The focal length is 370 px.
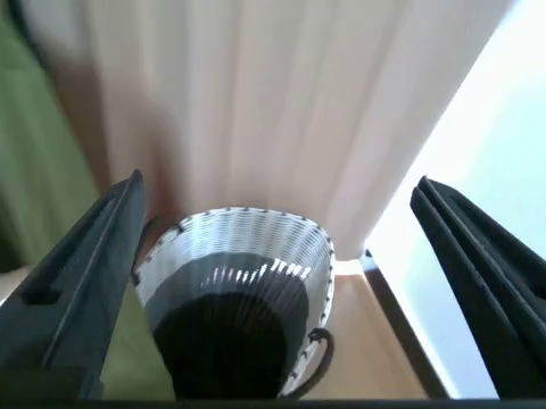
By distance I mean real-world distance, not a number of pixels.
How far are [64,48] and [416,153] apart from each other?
83.3 centimetres

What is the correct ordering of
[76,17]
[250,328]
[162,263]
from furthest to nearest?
[250,328] → [162,263] → [76,17]

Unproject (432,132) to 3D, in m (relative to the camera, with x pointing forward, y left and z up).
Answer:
(0.922, -0.393, 0.177)

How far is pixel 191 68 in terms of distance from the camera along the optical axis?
0.645m

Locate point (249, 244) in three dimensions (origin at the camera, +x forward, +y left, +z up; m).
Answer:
(0.838, 0.052, -0.093)

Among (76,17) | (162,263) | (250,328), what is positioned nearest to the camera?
(76,17)

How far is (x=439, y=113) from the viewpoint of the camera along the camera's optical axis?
891mm

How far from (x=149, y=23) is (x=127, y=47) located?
5.1cm

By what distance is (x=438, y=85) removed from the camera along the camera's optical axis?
827mm

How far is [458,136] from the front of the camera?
848mm

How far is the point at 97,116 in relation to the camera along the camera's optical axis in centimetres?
63.6

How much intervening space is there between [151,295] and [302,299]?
0.321 m

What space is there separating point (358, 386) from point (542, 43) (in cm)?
87.7

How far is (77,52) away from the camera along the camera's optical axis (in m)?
0.549

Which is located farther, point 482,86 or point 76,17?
point 482,86

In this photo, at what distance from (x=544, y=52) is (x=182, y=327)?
3.077ft

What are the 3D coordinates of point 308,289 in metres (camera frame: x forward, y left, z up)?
(0.793, -0.077, -0.183)

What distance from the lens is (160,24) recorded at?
0.567 m

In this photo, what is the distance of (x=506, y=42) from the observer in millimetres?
725

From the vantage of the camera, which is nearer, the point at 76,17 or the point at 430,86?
the point at 76,17

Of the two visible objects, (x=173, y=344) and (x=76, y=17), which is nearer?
(x=76, y=17)

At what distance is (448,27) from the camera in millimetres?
721

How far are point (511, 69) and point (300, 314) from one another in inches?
25.38
